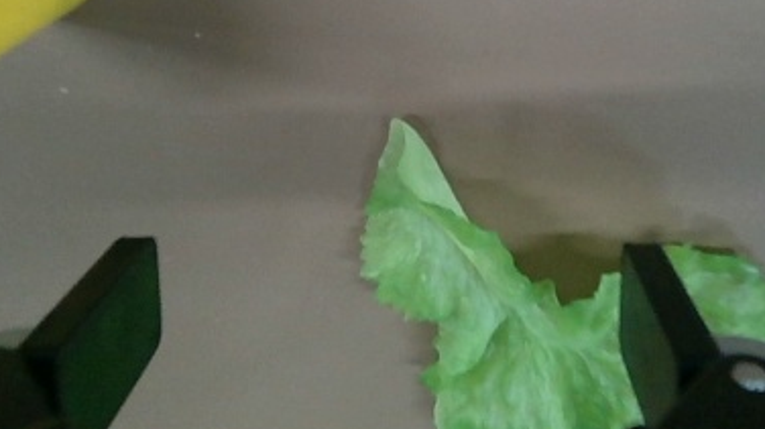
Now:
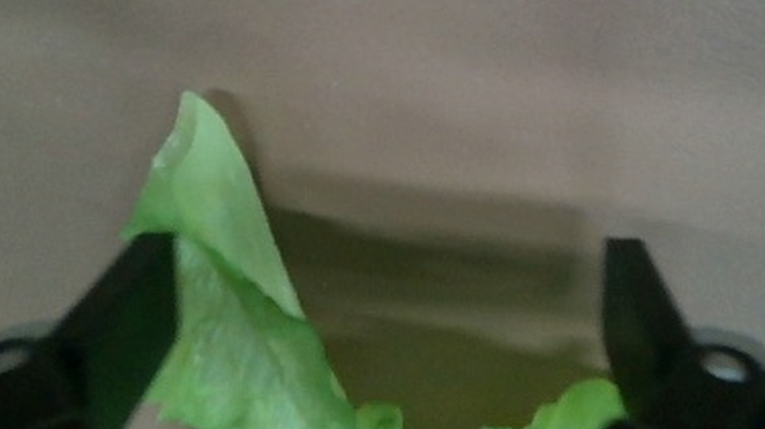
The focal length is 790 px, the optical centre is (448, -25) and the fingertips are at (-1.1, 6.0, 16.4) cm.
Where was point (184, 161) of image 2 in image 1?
[399, 163]
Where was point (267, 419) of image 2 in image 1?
[472, 307]
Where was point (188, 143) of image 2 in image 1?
[400, 152]
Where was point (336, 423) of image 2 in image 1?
[517, 292]
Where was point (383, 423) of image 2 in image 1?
[545, 287]
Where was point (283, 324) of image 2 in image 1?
[475, 241]
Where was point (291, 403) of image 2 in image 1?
[485, 293]
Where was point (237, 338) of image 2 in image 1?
[444, 260]
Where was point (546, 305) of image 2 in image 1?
[629, 175]
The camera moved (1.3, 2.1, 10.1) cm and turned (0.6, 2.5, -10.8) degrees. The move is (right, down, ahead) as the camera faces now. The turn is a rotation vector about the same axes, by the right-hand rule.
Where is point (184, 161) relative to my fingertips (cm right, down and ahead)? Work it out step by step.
In image 1: (399, 163)
Lens distortion: small
With the camera's turn undone = (399, 163) rotated by (-0.6, -2.5, 10.8) degrees = (329, 157)
Shift in x = 329 - 184 = 145 px
Pixels from centre = 329 - 448 = -119 px
Depth = (focal length · move right - pixels from centre · move ahead) / shift = (790 · 1.3 - (-119) · 10.1) / 145 = (1027 - (-1201.9)) / 145 = 2228.9 / 145 = 15.4 cm
Right of the camera = (x - centre x) · depth / focal length = (184 - 448) · 15.4 / 790 = -5.1 cm
Down from the camera = (y - centre y) · depth / focal length = (161 - (-25)) · 15.4 / 790 = 3.6 cm
Offset = (right, down, depth) - fingertips = (-5.1, 3.6, 15.4) - (-1.1, 6.0, 16.4) = (-4.0, -2.4, -1.0) cm
Would the fingertips close on that exact spot? no
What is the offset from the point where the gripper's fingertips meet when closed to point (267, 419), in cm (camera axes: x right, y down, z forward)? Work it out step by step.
In image 1: (472, 307)
Lens distortion: small
With the camera's turn undone = (472, 307) rotated by (-0.6, -2.5, 10.8) degrees = (374, 313)
Shift in x = 374 - 267 = 107 px
Pixels from centre = 374 - 448 = -74 px
Depth = (focal length · move right - pixels from centre · move ahead) / shift = (790 · 1.3 - (-74) · 10.1) / 107 = (1027 - (-747.4)) / 107 = 1774.4 / 107 = 16.6 cm
Right of the camera ≈ -3.9 cm
Down from the camera ≈ 9.5 cm
Offset = (right, down, depth) - fingertips = (-3.9, 9.5, 16.6) - (-1.1, 6.0, 16.4) = (-2.8, 3.5, 0.2) cm
Would the fingertips close on that exact spot? no
